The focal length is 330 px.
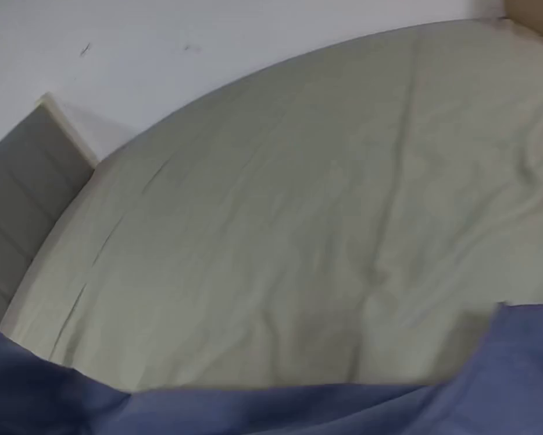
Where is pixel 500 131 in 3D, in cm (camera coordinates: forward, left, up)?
(30.6, -24.2, 11.2)

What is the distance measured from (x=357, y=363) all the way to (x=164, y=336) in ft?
0.647

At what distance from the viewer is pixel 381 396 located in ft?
0.531

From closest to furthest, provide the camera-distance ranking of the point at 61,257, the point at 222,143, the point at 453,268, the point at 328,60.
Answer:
the point at 453,268, the point at 222,143, the point at 61,257, the point at 328,60

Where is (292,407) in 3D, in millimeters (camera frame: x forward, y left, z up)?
(184, -10, -118)

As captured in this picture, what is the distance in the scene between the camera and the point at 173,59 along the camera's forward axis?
40.36 inches

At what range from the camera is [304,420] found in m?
0.173

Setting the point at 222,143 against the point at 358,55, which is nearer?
the point at 222,143

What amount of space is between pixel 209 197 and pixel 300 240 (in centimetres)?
20.0

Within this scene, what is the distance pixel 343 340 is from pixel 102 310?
0.343 meters

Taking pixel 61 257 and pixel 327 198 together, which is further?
pixel 61 257

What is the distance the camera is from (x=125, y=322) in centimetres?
35.5

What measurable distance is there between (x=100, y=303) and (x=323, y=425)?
0.375 metres

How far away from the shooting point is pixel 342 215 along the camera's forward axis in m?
0.307

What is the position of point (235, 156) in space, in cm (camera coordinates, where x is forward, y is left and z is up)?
(53.0, 5.9, 9.8)

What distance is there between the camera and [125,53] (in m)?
1.013

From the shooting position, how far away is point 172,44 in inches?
39.00

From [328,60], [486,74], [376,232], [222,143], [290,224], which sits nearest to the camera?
[376,232]

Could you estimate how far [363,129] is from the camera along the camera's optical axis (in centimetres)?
41.8

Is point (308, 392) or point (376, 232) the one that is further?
point (376, 232)

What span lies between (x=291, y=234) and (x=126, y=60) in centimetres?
105.2

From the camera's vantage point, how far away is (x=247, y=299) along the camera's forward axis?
284 mm

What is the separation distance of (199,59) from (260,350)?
3.362ft
